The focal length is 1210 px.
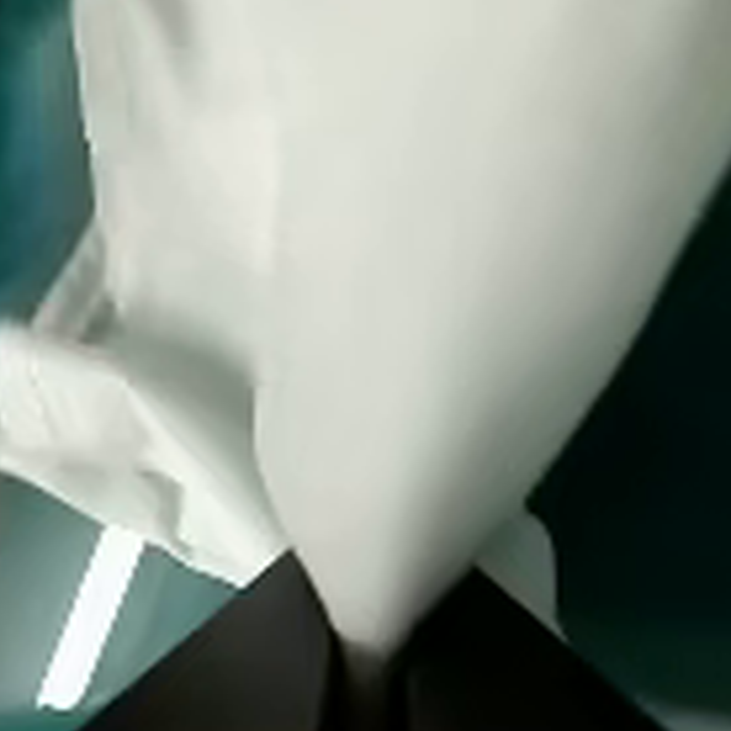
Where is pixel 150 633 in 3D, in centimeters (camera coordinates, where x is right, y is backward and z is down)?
(-7.7, -43.3, 9.6)

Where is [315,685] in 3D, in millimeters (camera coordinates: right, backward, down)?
(-5, -118, 31)

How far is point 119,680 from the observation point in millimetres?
451

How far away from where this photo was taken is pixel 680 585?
27.5 cm

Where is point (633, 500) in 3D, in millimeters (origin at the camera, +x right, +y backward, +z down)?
(62, -284, 31)

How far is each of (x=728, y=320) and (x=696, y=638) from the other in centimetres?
7.1

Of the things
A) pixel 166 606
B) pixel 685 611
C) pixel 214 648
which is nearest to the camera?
pixel 214 648

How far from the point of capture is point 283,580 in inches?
5.59

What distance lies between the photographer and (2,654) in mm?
513

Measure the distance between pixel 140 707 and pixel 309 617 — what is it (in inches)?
1.05

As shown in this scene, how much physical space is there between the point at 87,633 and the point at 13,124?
206mm

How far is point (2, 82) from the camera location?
1.604ft

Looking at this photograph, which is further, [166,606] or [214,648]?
[166,606]

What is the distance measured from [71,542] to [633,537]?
255 mm

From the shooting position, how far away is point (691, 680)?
10.81 inches

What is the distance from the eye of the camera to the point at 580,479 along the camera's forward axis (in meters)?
0.295

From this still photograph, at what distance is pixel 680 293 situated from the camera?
0.272 m

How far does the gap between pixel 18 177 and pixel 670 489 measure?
1.034 feet

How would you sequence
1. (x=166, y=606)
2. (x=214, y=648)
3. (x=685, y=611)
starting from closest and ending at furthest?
(x=214, y=648) < (x=685, y=611) < (x=166, y=606)

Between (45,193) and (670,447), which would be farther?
(45,193)

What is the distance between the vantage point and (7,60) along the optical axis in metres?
0.485
